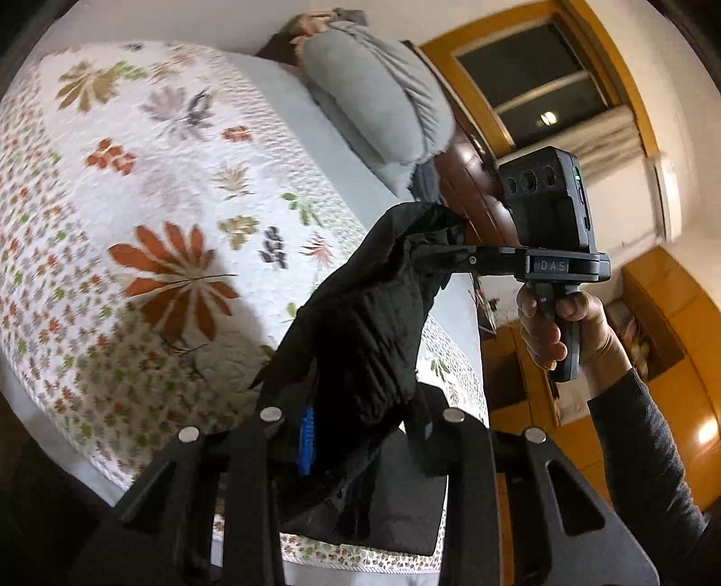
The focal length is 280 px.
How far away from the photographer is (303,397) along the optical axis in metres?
0.094

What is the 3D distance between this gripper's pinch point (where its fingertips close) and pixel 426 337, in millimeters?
757

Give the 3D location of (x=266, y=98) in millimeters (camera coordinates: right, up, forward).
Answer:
(-283, 588, 626)

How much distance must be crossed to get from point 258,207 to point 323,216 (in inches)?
8.32

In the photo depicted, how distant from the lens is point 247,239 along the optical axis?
41.7 cm

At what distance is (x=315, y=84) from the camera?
0.862 metres

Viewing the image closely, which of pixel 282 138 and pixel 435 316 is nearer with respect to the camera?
pixel 282 138

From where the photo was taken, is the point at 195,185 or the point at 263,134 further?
the point at 263,134

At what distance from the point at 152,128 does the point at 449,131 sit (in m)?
1.139

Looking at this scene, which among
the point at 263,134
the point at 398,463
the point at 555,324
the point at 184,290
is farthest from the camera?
the point at 263,134

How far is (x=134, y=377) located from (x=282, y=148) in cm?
61.2

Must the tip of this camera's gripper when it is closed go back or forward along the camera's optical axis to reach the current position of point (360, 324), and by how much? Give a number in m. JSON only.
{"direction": "back", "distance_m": 0.024}

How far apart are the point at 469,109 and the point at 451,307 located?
1441 mm

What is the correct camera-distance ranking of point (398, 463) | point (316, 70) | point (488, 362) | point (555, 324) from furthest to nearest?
1. point (488, 362)
2. point (316, 70)
3. point (398, 463)
4. point (555, 324)

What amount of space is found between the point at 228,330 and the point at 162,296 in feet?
0.316

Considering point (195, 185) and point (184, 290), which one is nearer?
point (184, 290)

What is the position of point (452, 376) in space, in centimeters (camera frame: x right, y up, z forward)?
(31.1, -27.2, 88.9)

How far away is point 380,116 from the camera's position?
0.876 metres

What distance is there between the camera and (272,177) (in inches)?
21.01

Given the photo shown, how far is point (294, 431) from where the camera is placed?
7.7cm

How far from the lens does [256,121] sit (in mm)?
550

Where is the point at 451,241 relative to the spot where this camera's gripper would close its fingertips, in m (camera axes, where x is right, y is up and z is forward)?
(0.048, 0.064, 0.008)

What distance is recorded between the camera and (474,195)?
1756 millimetres

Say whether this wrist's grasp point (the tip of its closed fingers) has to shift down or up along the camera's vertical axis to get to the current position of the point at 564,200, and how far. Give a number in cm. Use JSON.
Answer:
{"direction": "up", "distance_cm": 9.9}

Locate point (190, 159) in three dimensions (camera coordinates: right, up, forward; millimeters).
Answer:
(-283, 228, 352)

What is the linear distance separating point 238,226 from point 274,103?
0.537 meters

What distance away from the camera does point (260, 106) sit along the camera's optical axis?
58.6cm
